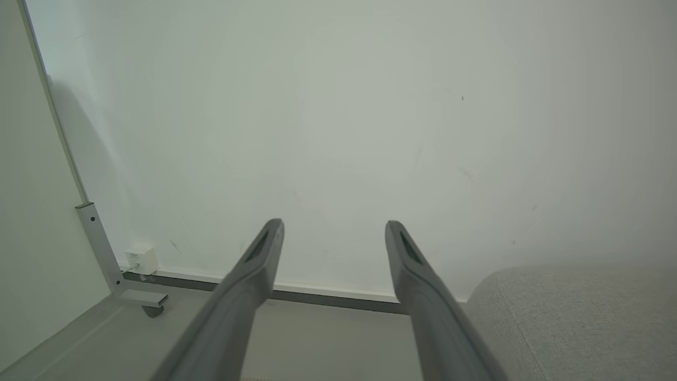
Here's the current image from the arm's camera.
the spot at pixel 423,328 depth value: 7 centimetres.
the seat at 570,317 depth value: 29 centimetres.
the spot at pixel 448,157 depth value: 58 centimetres.
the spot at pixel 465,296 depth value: 70 centimetres.
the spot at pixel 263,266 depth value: 8 centimetres.
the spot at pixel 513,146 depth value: 54 centimetres.
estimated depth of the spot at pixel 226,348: 6 centimetres.
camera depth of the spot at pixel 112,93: 73 centimetres.
